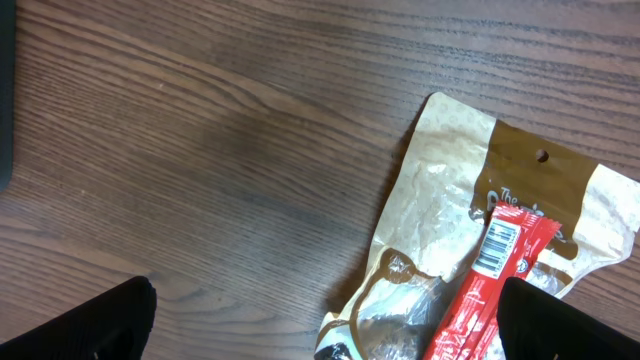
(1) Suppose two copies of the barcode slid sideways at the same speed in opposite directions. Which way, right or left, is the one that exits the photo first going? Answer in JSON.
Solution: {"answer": "right"}
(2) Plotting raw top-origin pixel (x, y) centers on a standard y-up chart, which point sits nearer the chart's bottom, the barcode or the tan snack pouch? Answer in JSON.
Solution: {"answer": "the tan snack pouch"}
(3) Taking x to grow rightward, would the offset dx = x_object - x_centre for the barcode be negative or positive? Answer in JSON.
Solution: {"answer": "positive"}
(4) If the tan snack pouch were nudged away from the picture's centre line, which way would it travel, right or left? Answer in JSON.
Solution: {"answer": "right"}
